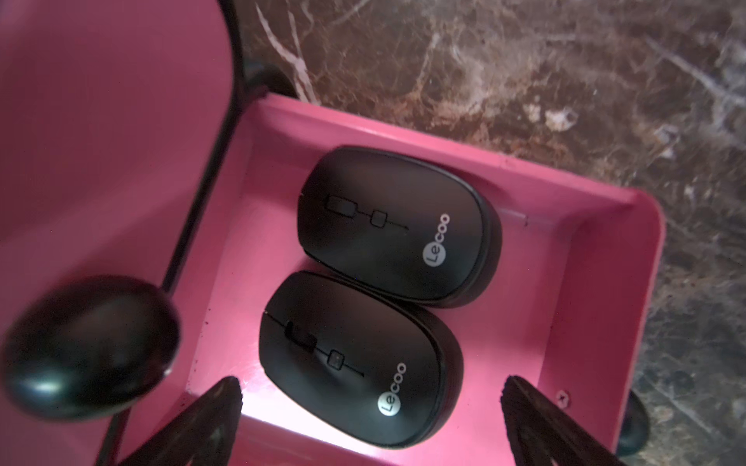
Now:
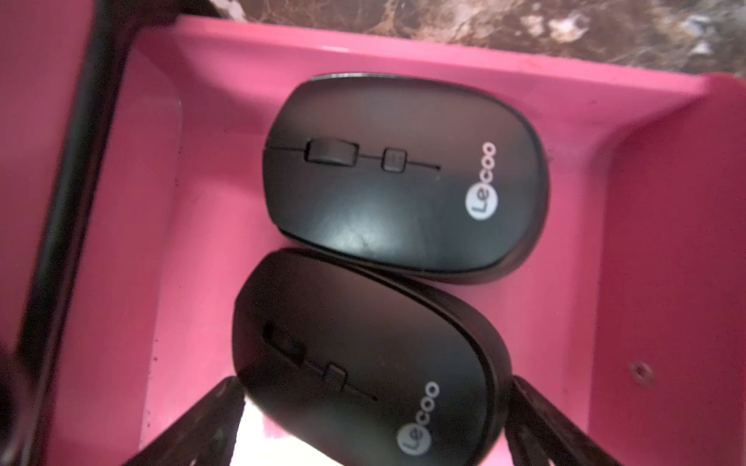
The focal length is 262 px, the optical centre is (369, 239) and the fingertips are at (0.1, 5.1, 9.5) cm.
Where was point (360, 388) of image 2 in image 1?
[353, 367]
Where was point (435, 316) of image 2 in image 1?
[410, 322]
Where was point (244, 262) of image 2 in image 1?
[280, 262]
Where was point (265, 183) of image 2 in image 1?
[298, 210]
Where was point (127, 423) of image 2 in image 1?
[182, 366]
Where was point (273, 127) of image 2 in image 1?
[314, 170]
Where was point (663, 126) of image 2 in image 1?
[607, 217]
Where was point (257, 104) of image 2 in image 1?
[307, 149]
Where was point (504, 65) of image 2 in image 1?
[489, 161]
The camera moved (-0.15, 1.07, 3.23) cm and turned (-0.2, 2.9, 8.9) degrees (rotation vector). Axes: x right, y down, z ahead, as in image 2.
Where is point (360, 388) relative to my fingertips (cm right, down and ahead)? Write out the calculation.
Match in image 1: (353, 367)
Lens distortion: small, but non-square pixels can throw off triangulation
Depth by eye ≈ 7.9 cm
Right of the camera ≈ -0.3 cm
Down from the camera ≈ 4.2 cm
Offset = (right, down, depth) − fingertips = (-0.3, 4.2, 7.9) − (0.1, 5.1, 9.5) = (-0.4, -0.9, -1.6) cm
If I closed now, would that point be between the fingertips? maybe
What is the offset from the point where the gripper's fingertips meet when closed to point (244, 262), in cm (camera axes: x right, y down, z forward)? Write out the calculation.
Match in image 1: (280, 262)
Lens distortion: small
Corrected for the turn = (280, 262) rotated by (0.2, -2.9, -8.9) degrees = (270, 276)
Disparity in x = 270 − 244 = 26 px
Pixels from centre = 270 − 369 = -99 px
Depth = (focal length × move right − pixels from centre × move ahead) / disparity = (262 × (-0.15) − (-99) × 3.23) / 26 = (-39.3 − (-319.77)) / 26 = 280.47 / 26 = 10.8 cm
Right of the camera = (x − centre x) × depth / focal length = (244 − 369) × 10.8 / 262 = -5.2 cm
Down from the camera = (y − centre y) × depth / focal length = (262 − 239) × 10.8 / 262 = 0.9 cm
Offset = (right, down, depth) − fingertips = (-5.2, 0.9, 10.8) − (0.1, 5.1, 9.5) = (-5.3, -4.2, 1.3) cm
If I closed now, would that point be between the fingertips? no
